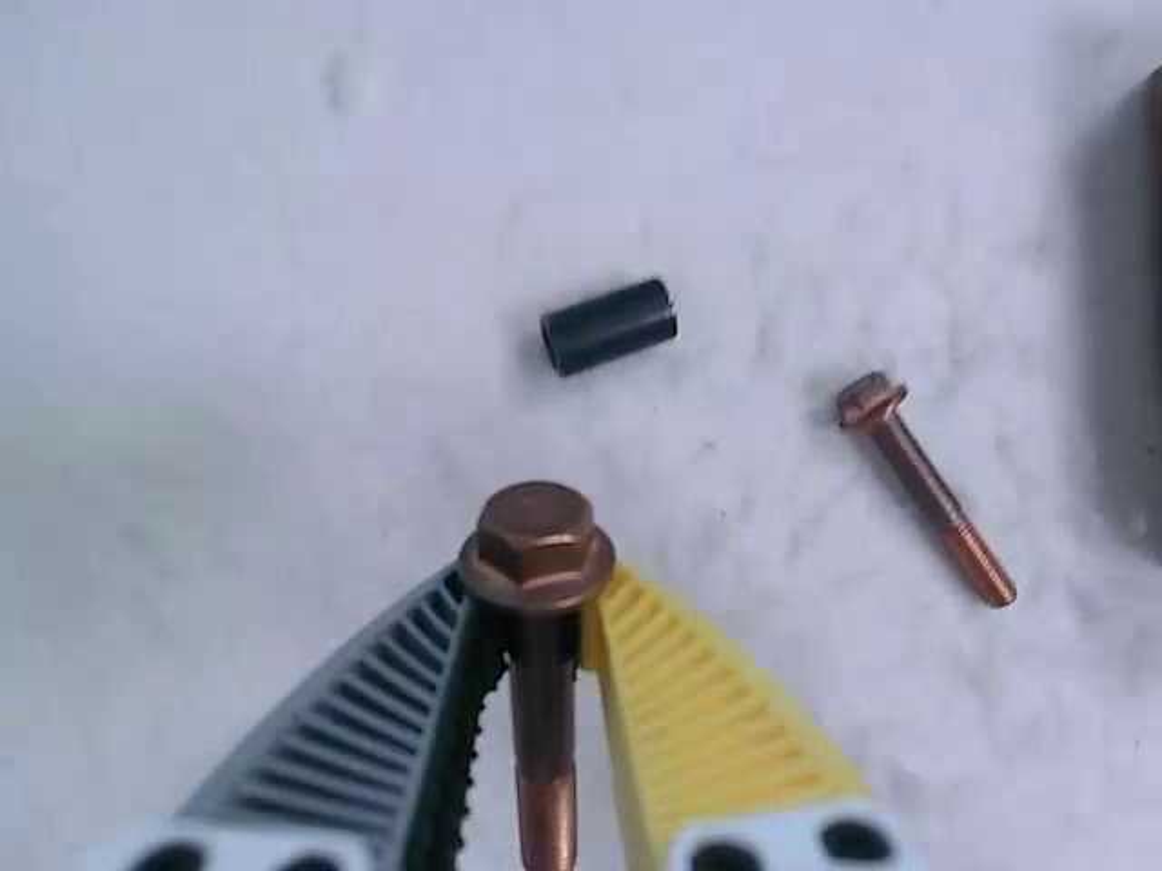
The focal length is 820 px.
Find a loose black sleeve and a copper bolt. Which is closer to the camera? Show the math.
Loose black sleeve: pixel (609, 327), depth ≈ 21.6 cm
Copper bolt: pixel (536, 547), depth ≈ 10.8 cm
Compare the depths: 10.8 < 21.6
Closer to the camera: copper bolt
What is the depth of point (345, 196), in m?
0.23
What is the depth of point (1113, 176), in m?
0.25
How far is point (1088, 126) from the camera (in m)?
0.25
